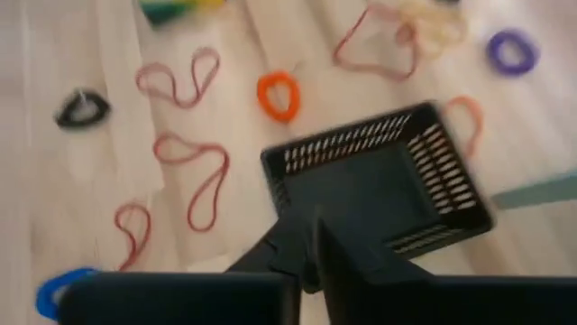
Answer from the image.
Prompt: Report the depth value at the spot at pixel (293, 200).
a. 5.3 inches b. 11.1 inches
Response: b

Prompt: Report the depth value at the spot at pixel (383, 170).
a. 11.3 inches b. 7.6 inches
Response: a

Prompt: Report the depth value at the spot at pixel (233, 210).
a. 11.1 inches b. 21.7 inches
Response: a

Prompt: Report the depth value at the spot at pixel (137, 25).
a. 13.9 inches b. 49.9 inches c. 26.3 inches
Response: a

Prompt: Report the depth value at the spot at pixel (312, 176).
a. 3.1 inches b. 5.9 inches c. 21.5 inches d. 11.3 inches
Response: d

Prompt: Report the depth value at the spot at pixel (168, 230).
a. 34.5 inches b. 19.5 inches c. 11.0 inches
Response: c

